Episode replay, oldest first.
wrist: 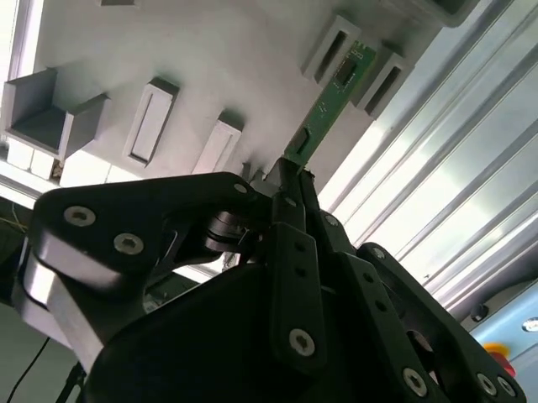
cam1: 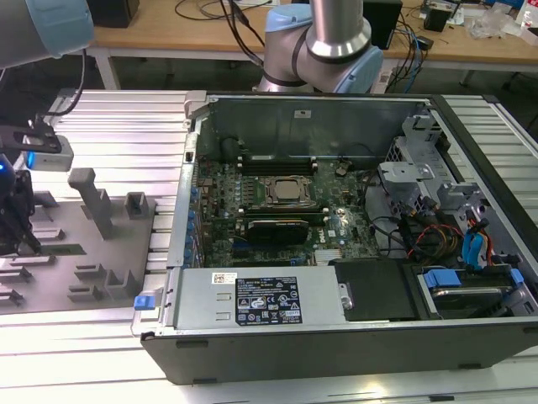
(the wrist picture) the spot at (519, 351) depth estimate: 28.5 cm
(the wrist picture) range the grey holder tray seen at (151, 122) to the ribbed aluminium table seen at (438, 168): 20.4 cm
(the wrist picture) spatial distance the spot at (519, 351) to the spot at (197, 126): 32.7 cm
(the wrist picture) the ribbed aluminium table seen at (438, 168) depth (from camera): 24.2 cm
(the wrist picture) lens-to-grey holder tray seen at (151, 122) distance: 21.4 cm
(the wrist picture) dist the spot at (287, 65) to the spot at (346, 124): 5.4 cm
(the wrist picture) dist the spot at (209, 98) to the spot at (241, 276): 15.8 cm
